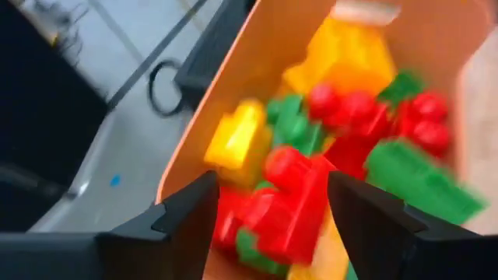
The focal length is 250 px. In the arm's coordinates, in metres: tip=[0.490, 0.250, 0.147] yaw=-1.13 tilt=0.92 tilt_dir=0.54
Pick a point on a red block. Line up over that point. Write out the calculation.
Red block: at (299, 206)
Going straight down, the gripper lands at: (279, 221)
Offset right in the picture ≈ 0.014 m
Offset up in the picture ≈ 0.009 m
Picture right, in the arm's axes = (cos(yaw), sin(yaw)) = (cos(-1.13), sin(-1.13)) = (0.427, -0.904)
Picture up, in the arm's axes = (-sin(yaw), cos(yaw)) = (0.904, 0.427)
Move = offset right · picture right + offset up · picture up = 0.014 · (0.427, -0.904) + 0.009 · (0.904, 0.427) = (0.014, -0.009) m
New position = tip + move = (0.490, 0.250) + (0.014, -0.009) = (0.504, 0.241) m
Distance to move = √(0.014² + (-0.009)²) = 0.017 m
Lined up already (within 0.02 m)? 0.017 < 0.02, so yes
